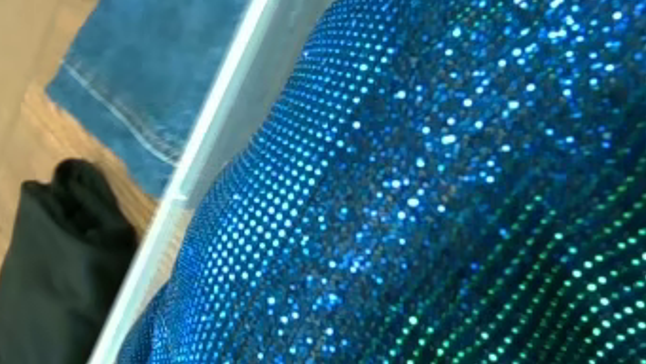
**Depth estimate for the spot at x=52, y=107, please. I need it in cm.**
64 cm

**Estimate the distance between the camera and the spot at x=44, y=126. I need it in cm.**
64 cm

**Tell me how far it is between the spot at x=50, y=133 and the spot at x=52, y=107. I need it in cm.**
3 cm

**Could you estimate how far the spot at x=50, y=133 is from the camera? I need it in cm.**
63 cm

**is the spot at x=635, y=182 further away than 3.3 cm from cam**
Yes

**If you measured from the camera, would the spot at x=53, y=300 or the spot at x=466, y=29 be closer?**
The spot at x=466, y=29

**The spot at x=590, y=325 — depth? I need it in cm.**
7 cm

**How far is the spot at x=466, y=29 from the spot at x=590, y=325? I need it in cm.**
4 cm

